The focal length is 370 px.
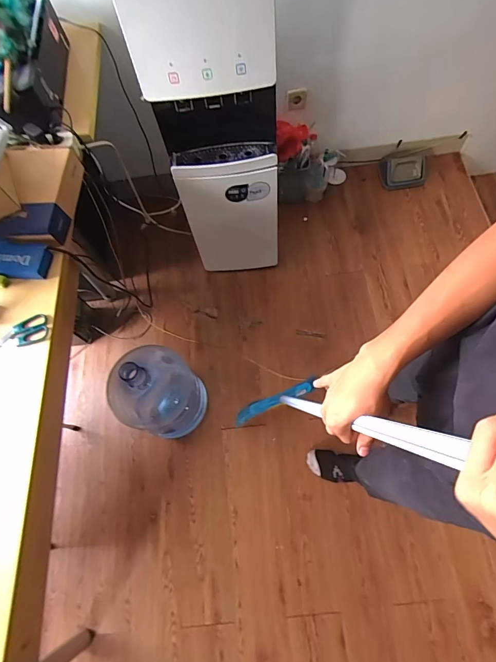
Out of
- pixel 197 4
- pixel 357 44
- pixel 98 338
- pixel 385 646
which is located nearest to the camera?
pixel 197 4

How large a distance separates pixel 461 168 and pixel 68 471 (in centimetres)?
224.0

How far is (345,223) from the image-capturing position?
65.83 inches

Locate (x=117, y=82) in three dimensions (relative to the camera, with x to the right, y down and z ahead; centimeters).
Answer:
(-45.2, -86.0, 126.9)

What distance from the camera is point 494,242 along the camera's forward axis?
383 millimetres

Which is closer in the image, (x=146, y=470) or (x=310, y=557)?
(x=310, y=557)

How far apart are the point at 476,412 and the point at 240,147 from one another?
39.25 inches

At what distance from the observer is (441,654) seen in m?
1.098

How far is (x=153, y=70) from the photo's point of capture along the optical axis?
827 mm

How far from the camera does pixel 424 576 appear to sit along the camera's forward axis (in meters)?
1.158

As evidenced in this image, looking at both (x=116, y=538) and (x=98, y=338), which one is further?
(x=98, y=338)

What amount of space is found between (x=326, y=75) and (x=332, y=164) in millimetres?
352

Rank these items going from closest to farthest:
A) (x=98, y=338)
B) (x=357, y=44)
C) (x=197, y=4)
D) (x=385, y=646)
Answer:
(x=197, y=4)
(x=385, y=646)
(x=357, y=44)
(x=98, y=338)

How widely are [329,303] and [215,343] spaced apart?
1.666 ft

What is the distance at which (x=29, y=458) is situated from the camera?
73.2 centimetres

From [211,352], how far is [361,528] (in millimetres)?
832

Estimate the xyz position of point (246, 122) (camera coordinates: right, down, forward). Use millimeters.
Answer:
(-4, -672, 1173)

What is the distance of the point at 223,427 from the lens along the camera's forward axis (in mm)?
1399

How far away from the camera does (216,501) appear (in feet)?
4.286

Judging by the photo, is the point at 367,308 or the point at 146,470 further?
the point at 367,308

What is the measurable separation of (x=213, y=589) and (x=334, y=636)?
15.77 inches

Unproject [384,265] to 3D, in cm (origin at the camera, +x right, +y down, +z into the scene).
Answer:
(60.1, -28.7, 159.1)

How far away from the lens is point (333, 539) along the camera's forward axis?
1.230 meters
